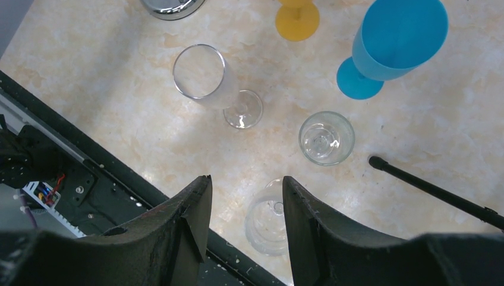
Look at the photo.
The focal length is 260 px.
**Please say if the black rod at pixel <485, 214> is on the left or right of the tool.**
right

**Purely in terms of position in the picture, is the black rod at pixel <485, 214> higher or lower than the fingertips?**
lower

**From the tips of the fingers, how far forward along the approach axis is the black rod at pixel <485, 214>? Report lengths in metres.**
0.03

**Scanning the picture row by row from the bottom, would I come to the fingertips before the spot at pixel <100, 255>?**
no

